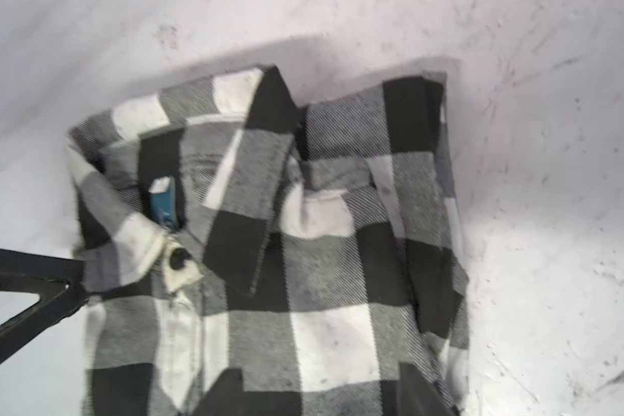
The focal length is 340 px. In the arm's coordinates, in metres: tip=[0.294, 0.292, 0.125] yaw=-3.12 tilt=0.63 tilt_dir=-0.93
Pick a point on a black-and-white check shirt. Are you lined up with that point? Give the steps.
Black-and-white check shirt: pixel (317, 292)
Spot straight below the gripper: (367, 318)
Error right in the picture ≈ -0.024 m
Error up in the picture ≈ 0.009 m
Picture right, in the arm's axes = (cos(yaw), sin(yaw)) = (cos(-3.12), sin(-3.12)) = (-1.000, -0.022)
Picture up, in the arm's axes = (-sin(yaw), cos(yaw)) = (0.022, -1.000)
Move = error right × picture right + error up × picture up = -0.024 × (-1.000, -0.022) + 0.009 × (0.022, -1.000) = (0.024, -0.008) m
New position = tip + move = (0.294, 0.292) + (0.024, -0.008) = (0.318, 0.284) m
Distance to move = √(0.024² + (-0.008)²) = 0.025 m
Lined up (within 0.02 m)? 0.025 ≥ 0.02, so no
